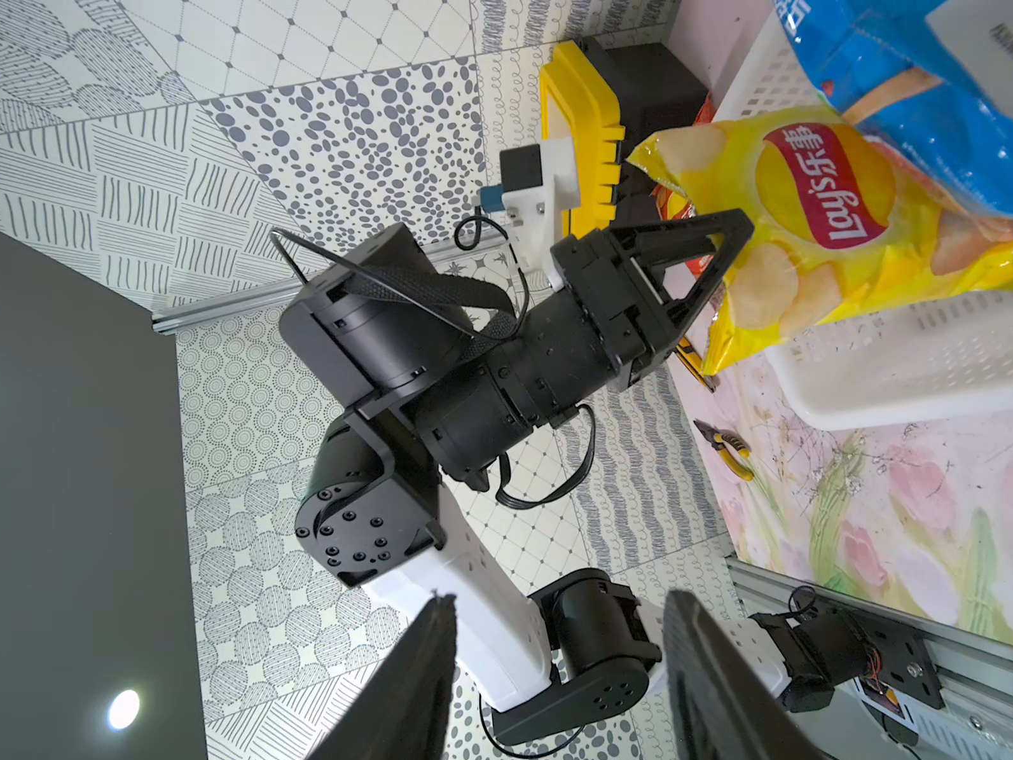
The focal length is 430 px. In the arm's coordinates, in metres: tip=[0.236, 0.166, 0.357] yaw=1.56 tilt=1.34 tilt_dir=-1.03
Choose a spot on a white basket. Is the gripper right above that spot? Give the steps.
White basket: pixel (982, 351)
Spot straight below the gripper: right of the picture
Error right in the picture ≈ -0.074 m
Error up in the picture ≈ -0.113 m
Picture right, in the arm's axes = (cos(yaw), sin(yaw)) = (cos(1.56), sin(1.56)) = (0.011, 1.000)
Picture up, in the arm's axes = (-sin(yaw), cos(yaw)) = (-1.000, 0.011)
Move = error right × picture right + error up × picture up = -0.074 × (0.011, 1.000) + (-0.113) × (-1.000, 0.011) = (0.112, -0.075) m
New position = tip + move = (0.236, 0.166) + (0.112, -0.075) = (0.348, 0.091) m
Distance to move = √(0.112² + (-0.075)²) = 0.135 m
Lined up (within 0.02 m)? 0.135 ≥ 0.02, so no
